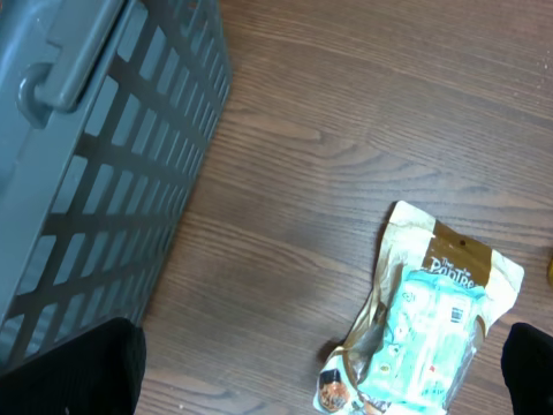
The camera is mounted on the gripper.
The alignment correction needed for the grey slatted basket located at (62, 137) in the gripper's own frame is 3.7 inches left and 1.4 inches up.
I need to move sideways to line up with the teal snack bag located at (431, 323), and the move is 4.1 inches right.
